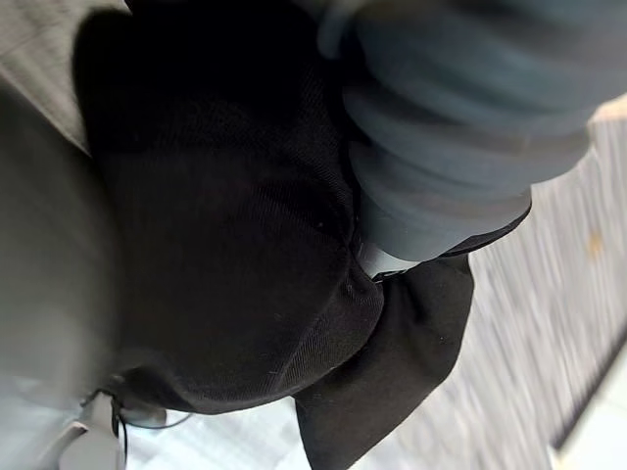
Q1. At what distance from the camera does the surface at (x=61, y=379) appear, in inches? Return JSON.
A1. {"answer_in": 5.1}

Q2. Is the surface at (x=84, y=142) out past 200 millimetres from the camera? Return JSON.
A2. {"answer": false}

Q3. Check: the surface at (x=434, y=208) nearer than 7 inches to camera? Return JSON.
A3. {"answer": true}

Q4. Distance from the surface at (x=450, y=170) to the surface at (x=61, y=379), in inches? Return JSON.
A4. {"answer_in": 6.9}

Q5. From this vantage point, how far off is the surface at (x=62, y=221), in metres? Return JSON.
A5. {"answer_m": 0.113}

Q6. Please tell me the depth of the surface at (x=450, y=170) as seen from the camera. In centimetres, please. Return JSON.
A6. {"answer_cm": 7.5}

